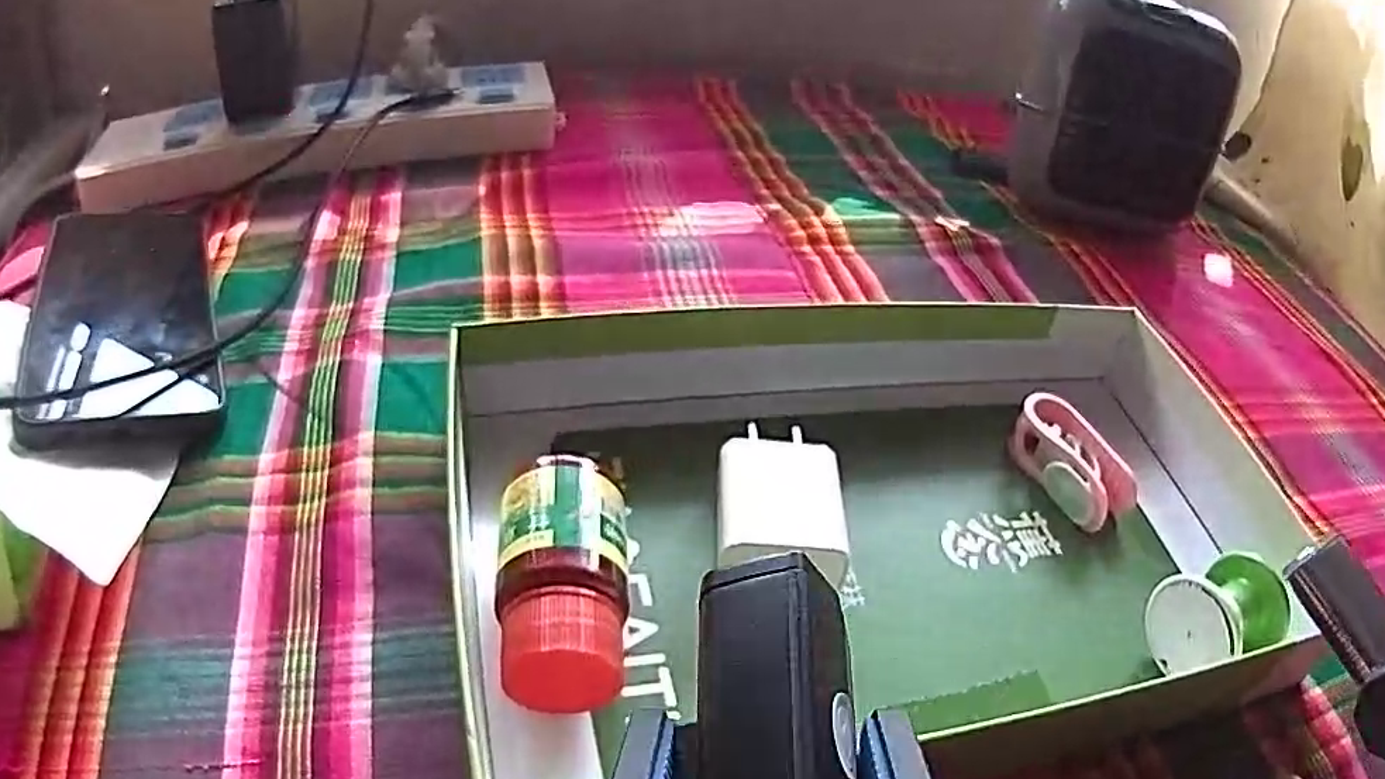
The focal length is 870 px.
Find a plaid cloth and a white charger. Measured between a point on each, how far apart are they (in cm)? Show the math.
Plaid cloth: pixel (266, 778), depth: about 17.0 cm
White charger: pixel (775, 492), depth: about 22.4 cm
Offset in the image plane: about 13.5 cm
Depth offset = 22.4 - 17.0 = 5.4 cm
Straight-line distance = sqrt(offset in the image plane^2 + depth offset^2) = sqrt(13.5^2 + 5.4^2) = 14.5 cm
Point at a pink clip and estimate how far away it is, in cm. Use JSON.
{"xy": [1057, 448], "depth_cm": 26.2}
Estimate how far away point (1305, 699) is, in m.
0.229
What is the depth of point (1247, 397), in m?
0.342
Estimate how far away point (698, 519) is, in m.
0.241
